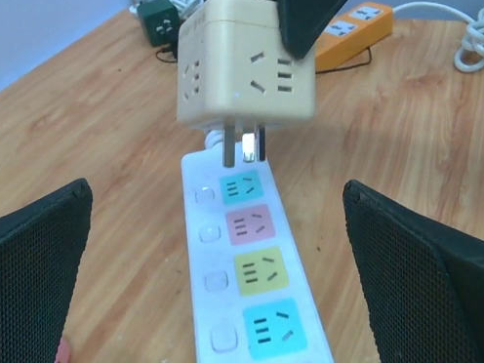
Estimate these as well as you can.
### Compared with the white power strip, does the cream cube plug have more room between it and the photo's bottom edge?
Yes

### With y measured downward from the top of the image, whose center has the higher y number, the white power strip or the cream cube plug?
The white power strip

